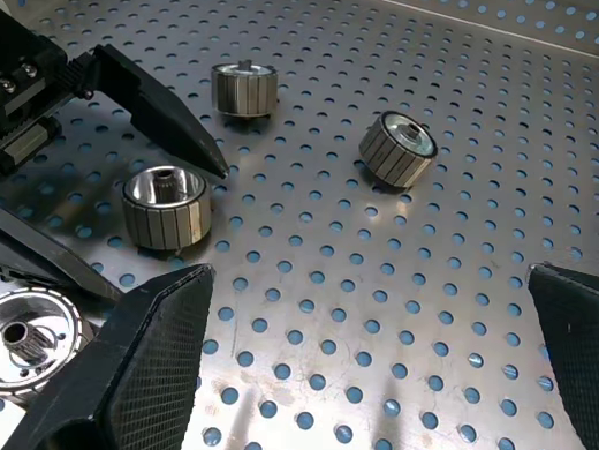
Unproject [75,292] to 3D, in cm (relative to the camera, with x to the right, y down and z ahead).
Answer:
(-8.6, 2.6, 17.6)

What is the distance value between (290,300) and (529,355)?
4.12 inches

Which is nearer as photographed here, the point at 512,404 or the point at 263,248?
the point at 512,404

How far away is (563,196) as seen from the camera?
0.801 ft

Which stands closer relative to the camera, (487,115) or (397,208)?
(397,208)

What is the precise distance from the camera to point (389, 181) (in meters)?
0.23

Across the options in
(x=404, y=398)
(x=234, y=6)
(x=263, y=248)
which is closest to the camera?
(x=404, y=398)

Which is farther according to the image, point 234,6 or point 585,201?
point 234,6

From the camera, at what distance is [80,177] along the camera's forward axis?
0.23 m

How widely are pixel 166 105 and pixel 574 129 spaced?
0.807 feet

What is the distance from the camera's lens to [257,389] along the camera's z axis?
0.563 ft

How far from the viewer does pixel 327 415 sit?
0.17 metres

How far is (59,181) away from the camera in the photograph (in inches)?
8.72

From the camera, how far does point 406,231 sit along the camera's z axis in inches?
8.74

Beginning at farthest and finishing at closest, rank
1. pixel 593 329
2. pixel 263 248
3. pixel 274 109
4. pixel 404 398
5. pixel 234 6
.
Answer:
pixel 234 6 > pixel 274 109 > pixel 263 248 > pixel 404 398 > pixel 593 329

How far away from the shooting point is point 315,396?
0.563 feet

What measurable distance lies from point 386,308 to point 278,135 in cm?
11.5

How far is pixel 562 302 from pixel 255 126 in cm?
20.1

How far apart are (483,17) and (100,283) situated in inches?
13.08

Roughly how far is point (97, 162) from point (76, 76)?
51 mm

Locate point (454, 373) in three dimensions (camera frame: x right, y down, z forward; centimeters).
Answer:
(6.3, 6.1, 18.1)

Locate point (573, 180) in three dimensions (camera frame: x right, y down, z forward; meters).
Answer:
(0.158, -0.026, 0.252)

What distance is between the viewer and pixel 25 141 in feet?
0.61
